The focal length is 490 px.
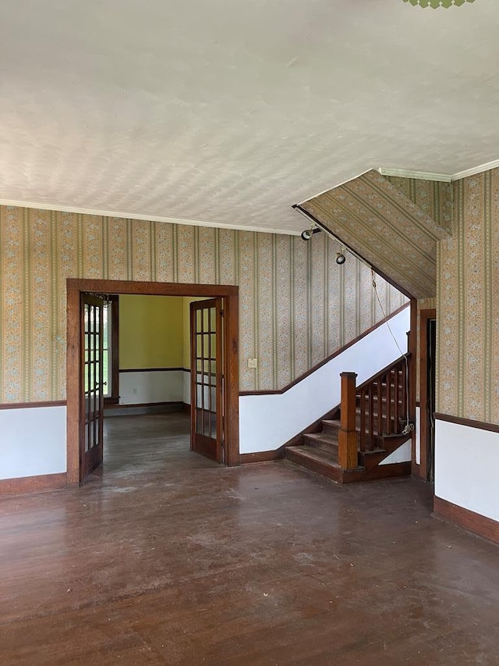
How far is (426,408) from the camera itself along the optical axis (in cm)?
509

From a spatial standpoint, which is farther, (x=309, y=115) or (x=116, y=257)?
(x=116, y=257)

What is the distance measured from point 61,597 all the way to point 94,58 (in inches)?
111

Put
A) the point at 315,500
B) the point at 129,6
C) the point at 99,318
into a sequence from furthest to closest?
the point at 99,318, the point at 315,500, the point at 129,6

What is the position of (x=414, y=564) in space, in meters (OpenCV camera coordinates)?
(1.07, 1.50, 3.20)

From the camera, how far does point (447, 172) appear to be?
3.78 metres

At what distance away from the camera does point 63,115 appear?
2764 mm

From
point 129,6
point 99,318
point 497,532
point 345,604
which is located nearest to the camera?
point 129,6

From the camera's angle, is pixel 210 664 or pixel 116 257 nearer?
pixel 210 664

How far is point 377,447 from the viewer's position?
5.24 meters

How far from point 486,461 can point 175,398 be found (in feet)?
23.5

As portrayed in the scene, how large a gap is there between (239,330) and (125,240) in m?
1.62

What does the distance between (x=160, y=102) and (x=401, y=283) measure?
3201 millimetres

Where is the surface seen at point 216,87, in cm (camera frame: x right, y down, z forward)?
(-16, -122, 244)

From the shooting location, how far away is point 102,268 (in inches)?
198

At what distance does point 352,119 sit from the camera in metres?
2.84

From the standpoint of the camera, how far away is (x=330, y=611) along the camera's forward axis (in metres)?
2.65

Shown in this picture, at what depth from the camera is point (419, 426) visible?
204 inches

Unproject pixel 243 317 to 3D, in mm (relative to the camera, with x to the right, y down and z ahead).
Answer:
(-68, -182, 5738)

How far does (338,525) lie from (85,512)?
6.91 ft

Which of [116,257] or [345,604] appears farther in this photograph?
[116,257]

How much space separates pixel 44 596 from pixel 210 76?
9.65 ft

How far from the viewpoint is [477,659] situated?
225cm
